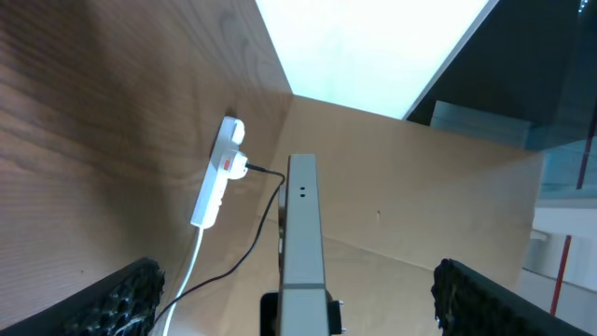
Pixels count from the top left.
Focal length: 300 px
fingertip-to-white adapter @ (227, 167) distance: 45 centimeters
